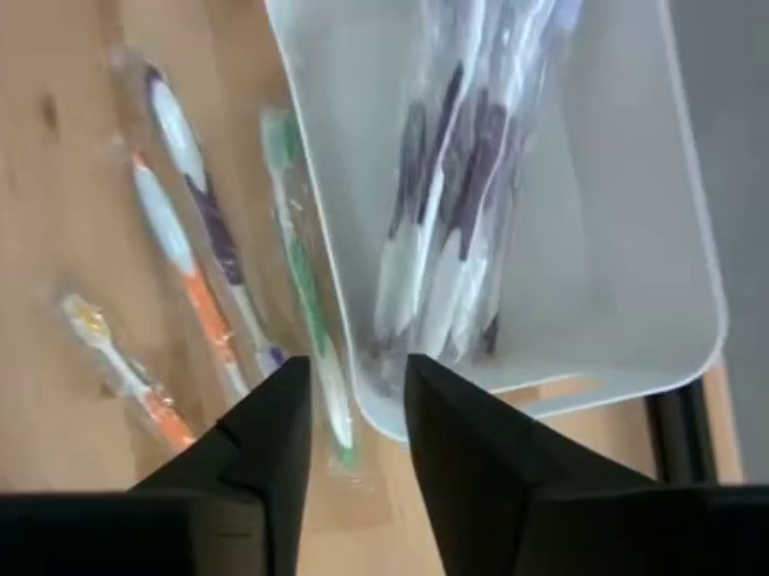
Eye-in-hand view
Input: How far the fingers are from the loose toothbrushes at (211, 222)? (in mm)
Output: about 183 millimeters
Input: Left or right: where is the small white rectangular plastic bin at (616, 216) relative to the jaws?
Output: right
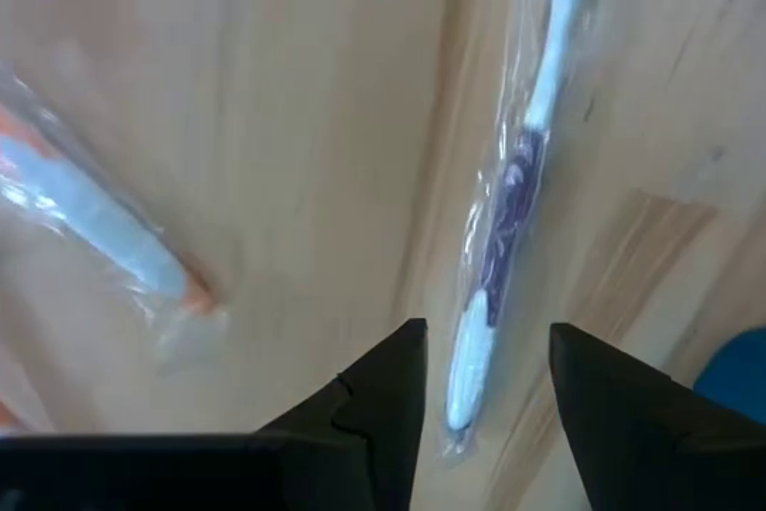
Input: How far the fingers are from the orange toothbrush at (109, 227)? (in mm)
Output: about 117 millimeters
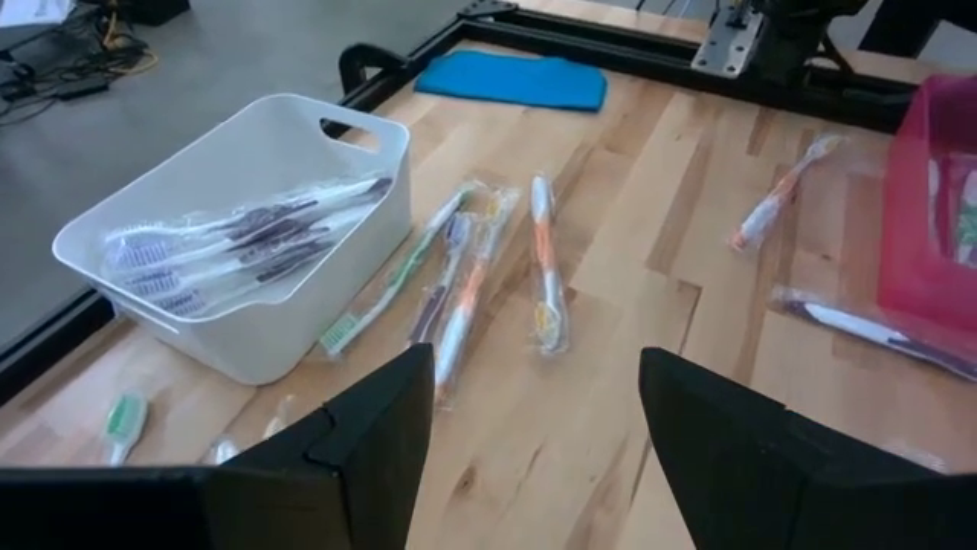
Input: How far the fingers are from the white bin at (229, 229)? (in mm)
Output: about 281 millimeters
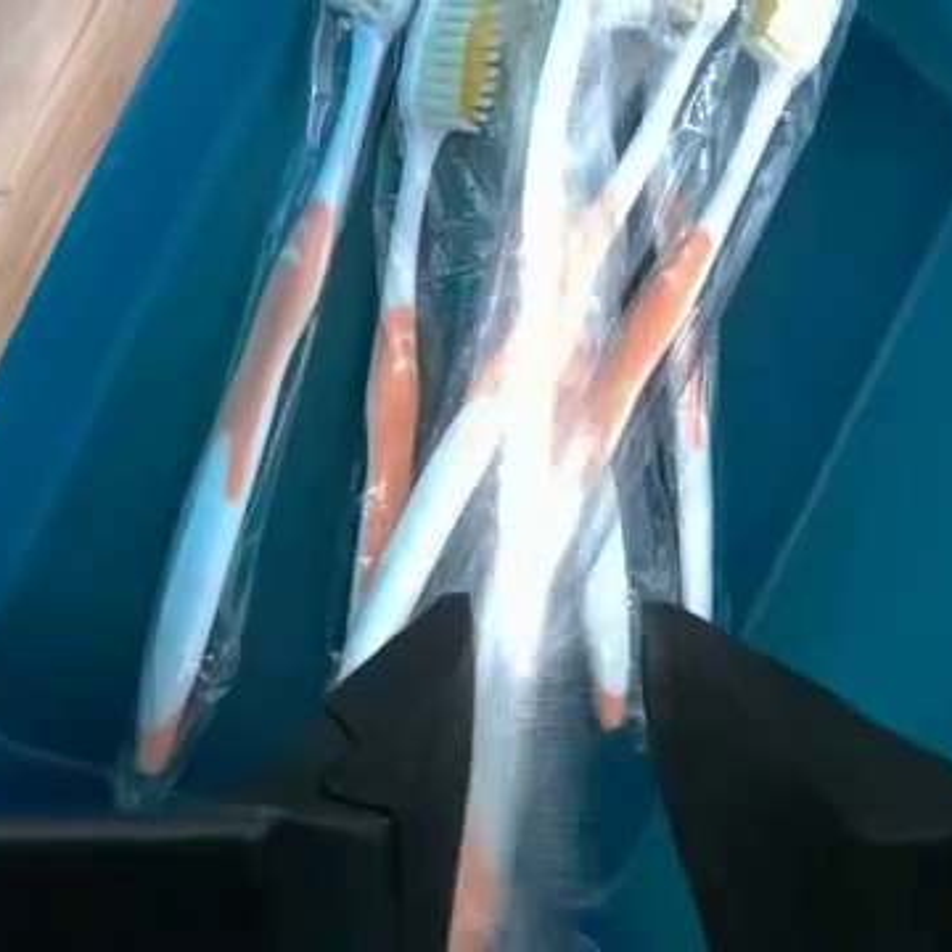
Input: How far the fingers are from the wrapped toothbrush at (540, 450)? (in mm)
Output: about 67 millimeters
